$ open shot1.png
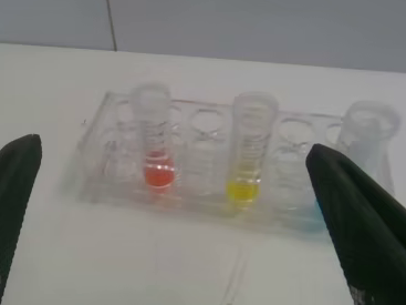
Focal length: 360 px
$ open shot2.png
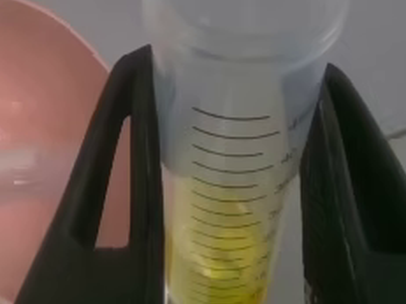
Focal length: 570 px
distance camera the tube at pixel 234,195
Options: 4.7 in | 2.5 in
4.7 in
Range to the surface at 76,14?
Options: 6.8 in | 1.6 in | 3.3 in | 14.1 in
14.1 in
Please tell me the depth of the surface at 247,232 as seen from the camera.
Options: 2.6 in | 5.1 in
5.1 in
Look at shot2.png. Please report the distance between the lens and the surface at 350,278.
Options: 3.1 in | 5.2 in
3.1 in
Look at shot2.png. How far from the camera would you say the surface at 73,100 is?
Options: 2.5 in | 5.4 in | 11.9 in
11.9 in
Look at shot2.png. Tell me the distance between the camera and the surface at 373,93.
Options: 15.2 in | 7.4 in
15.2 in
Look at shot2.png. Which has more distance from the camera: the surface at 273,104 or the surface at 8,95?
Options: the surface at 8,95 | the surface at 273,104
the surface at 8,95
